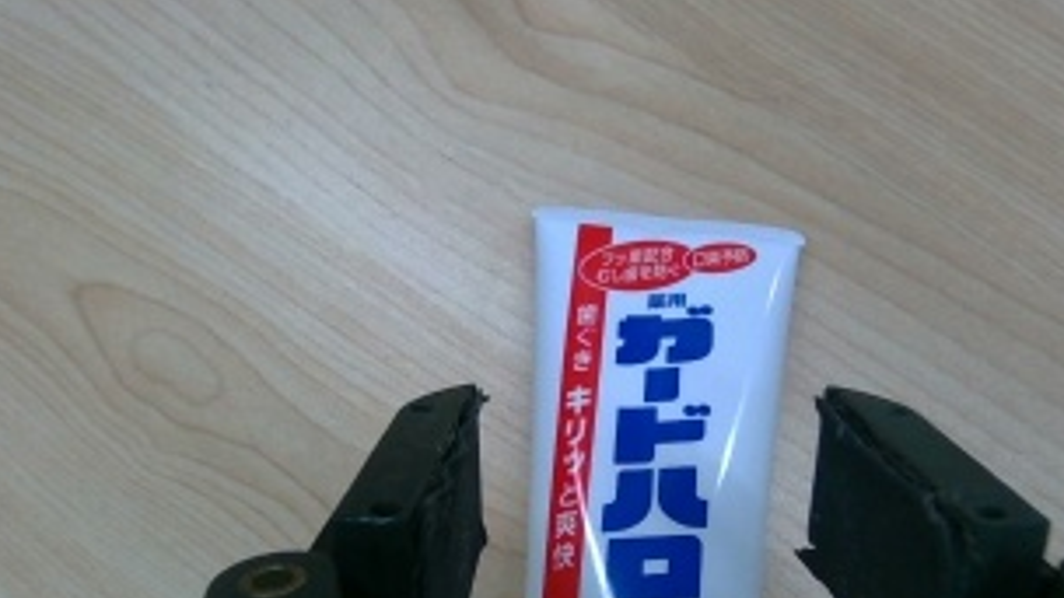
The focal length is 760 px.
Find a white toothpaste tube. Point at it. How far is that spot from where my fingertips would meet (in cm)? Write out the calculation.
Where the fingertips would meet: pixel (643, 439), depth ≈ 11.2 cm
White toothpaste tube: pixel (663, 292), depth ≈ 16.3 cm
Forward = object depth − fingertip depth = 16.3 − 11.2 = 5.1 cm
Right of the fingertips ≈ 0.8 cm
Down from the fingertips ≈ -2.8 cm
Total distance = √(forward² + right² + down²) = √(5.1² + 0.8² + (-2.8)²) = 5.9 cm
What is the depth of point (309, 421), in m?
0.174
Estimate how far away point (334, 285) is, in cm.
18.0
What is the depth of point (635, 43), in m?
0.189
